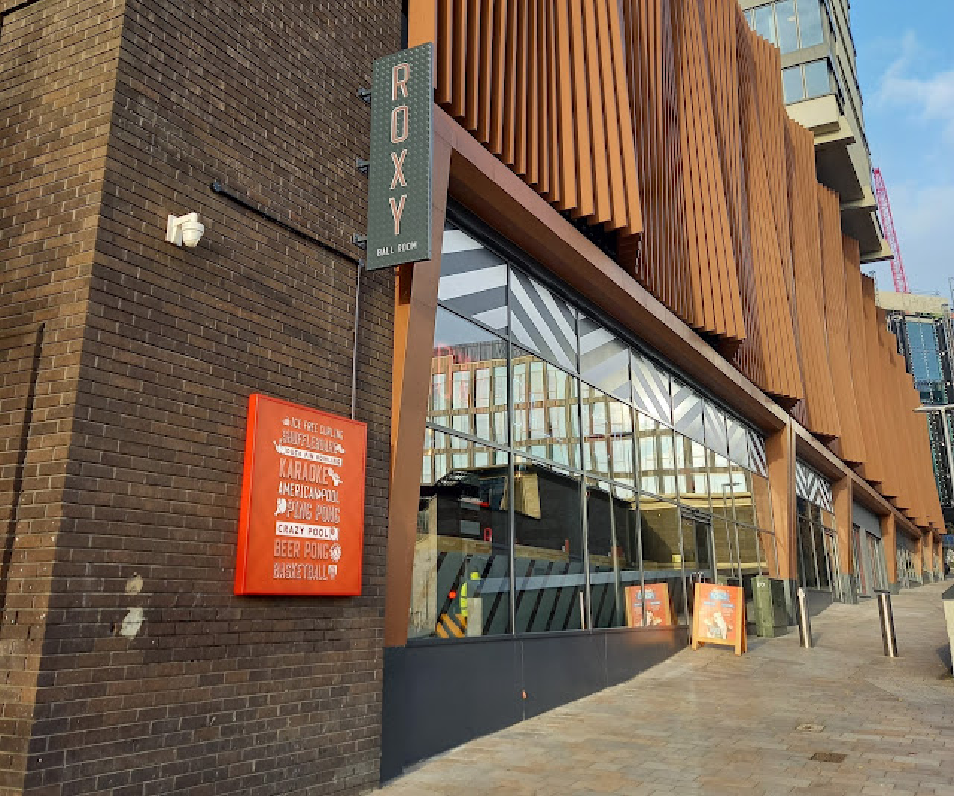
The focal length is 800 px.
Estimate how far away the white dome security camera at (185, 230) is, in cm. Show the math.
Endpoints: (166, 230), (205, 230)
Physical size ≈ 27.0 cm
Size in the image = 205 - 166 = 39 px
Distance from the camera = focal length × physical size / size in the image = 800 × 27.0 / 39 = 553.8 cm
